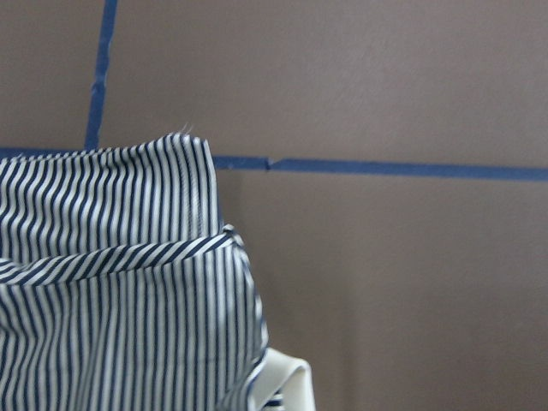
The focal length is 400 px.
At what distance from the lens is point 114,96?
0.963ft

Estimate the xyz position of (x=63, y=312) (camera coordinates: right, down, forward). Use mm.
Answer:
(-128, 66, 239)

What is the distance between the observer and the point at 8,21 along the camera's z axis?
1.002ft

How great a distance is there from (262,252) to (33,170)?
0.542 feet

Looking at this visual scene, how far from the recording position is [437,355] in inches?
10.17

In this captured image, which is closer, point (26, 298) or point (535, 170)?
point (26, 298)

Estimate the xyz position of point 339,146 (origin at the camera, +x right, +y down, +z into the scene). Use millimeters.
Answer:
(47, -42, 290)

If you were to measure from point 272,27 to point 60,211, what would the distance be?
0.676 ft

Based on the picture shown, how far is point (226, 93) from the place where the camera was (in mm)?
297

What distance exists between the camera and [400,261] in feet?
0.892

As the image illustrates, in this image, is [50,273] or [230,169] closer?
[50,273]

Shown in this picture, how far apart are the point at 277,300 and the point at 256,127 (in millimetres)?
125

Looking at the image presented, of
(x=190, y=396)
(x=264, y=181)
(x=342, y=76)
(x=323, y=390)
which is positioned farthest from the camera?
(x=342, y=76)

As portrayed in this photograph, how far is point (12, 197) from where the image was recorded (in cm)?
26.0

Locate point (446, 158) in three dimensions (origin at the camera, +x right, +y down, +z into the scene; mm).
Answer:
(125, -33, 290)

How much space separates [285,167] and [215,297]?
0.105 m

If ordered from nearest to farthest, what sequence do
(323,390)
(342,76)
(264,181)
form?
(323,390)
(264,181)
(342,76)

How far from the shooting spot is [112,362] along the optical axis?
0.233 meters

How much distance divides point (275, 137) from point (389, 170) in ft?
0.282

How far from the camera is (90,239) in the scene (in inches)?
9.71

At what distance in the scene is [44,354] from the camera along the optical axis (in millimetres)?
236

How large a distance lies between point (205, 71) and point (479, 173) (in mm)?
217

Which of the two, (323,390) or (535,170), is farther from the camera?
(535,170)
